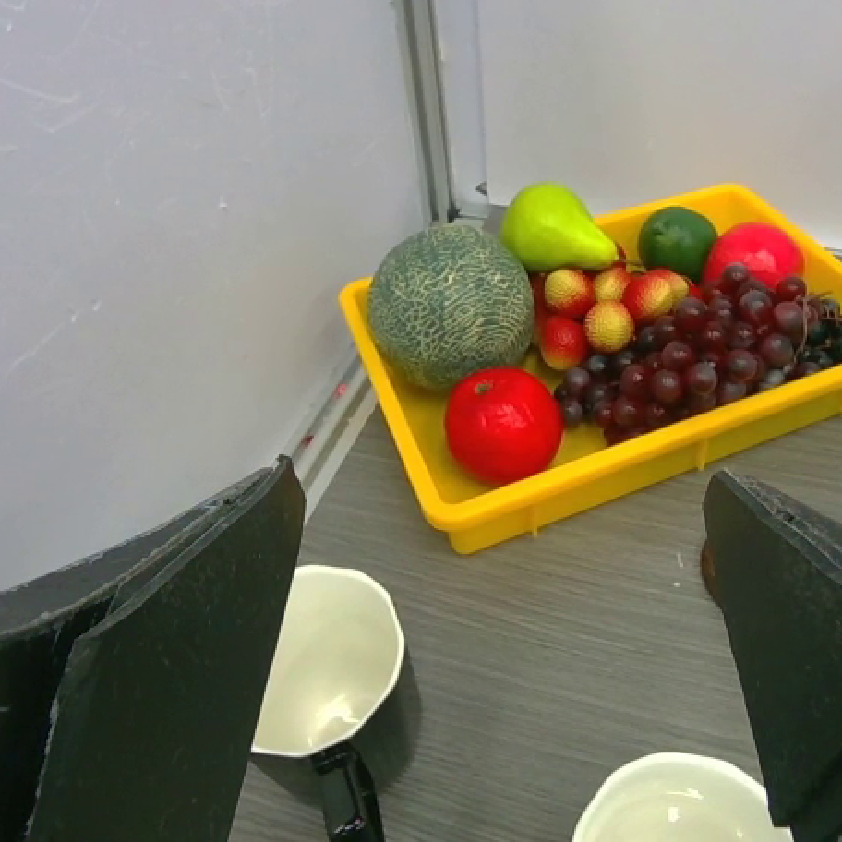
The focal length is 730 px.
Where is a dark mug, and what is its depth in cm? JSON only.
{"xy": [340, 711], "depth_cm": 37.0}
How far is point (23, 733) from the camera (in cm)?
6.4
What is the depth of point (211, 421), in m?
0.484
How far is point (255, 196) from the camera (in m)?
0.487
